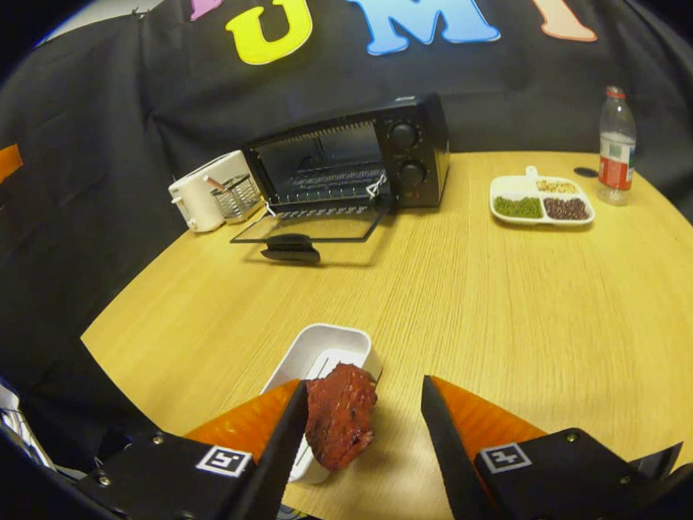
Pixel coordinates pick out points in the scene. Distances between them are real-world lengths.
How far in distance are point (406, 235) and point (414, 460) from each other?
317 mm

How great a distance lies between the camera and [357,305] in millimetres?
309

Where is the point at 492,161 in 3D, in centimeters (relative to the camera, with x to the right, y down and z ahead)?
(31.9, -24.9, 54.1)

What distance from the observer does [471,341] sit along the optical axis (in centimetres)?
22.7

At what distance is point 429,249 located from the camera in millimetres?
354

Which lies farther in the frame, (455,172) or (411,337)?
(455,172)

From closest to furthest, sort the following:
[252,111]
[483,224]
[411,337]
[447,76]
[411,337], [483,224], [447,76], [252,111]

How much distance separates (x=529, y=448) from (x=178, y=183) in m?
0.74

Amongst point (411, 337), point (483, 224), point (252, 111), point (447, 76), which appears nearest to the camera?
point (411, 337)

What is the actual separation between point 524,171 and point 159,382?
28.83 inches

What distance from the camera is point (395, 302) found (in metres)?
0.30

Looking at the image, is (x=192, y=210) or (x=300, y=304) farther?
(x=192, y=210)

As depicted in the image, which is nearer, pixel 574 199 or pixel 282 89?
pixel 574 199

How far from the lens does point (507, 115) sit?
51.8 cm

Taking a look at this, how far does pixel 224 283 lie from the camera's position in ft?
1.42

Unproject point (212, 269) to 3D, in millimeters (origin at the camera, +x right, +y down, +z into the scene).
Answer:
(-248, 19, 490)

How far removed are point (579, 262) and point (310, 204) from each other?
0.40 meters

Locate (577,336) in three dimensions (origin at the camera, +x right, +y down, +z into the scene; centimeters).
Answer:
(20.4, 7.6, 18.5)

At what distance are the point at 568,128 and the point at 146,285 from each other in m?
1.08

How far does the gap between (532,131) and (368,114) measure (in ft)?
1.55

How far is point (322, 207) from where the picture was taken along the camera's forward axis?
457 mm

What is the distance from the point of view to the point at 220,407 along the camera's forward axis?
0.24 meters

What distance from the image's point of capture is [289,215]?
50.3 cm
